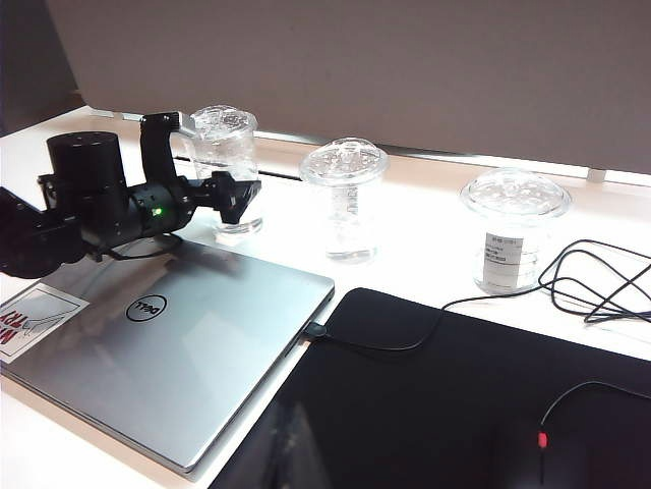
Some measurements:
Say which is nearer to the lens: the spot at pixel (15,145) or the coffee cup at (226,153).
Looking at the spot at pixel (15,145) and the coffee cup at (226,153), the camera sits closer to the coffee cup at (226,153).
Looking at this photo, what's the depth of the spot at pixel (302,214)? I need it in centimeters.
Looking through the camera, the spot at pixel (302,214) is about 65.0 centimeters away.
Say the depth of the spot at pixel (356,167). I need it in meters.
The camera is separated from the spot at pixel (356,167) by 0.476 meters.
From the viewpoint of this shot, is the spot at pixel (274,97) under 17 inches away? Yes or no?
No.
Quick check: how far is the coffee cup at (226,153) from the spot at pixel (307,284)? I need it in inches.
The distance separating the coffee cup at (226,153) and the spot at pixel (307,284) is roughly 7.0 inches.
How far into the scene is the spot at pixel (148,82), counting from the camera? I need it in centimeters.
Relative to the camera, the spot at pixel (148,82) sits at a depth of 97.1 centimeters.
